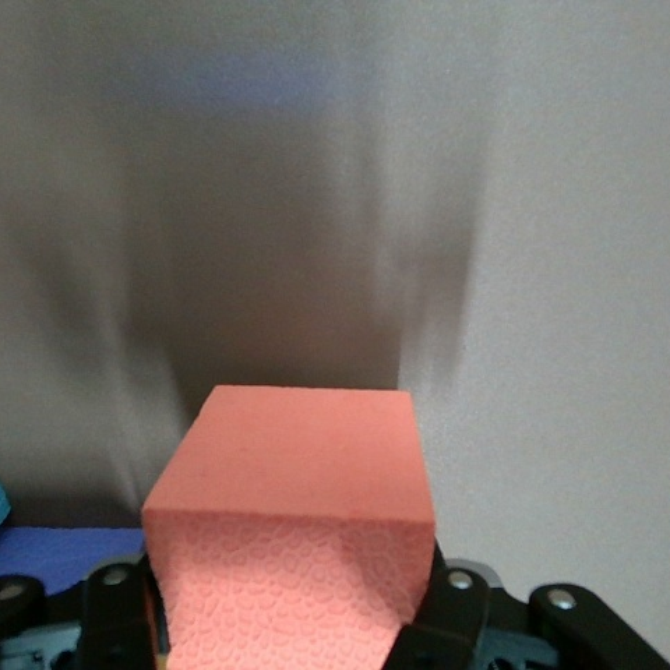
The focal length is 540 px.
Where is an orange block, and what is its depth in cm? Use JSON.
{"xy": [288, 512], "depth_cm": 10.7}
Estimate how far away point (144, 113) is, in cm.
14.4
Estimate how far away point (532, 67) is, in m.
0.141
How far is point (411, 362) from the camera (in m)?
0.172
